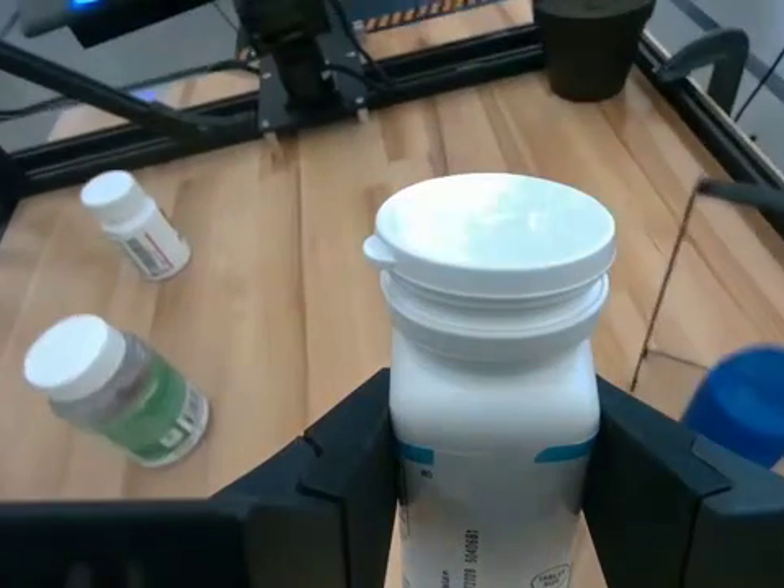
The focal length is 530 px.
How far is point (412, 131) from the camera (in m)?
0.576
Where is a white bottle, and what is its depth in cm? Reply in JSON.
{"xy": [492, 245], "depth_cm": 7.8}
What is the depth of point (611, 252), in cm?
8.0
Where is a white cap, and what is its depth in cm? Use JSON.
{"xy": [74, 358], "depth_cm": 30.0}
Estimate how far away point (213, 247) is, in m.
0.512
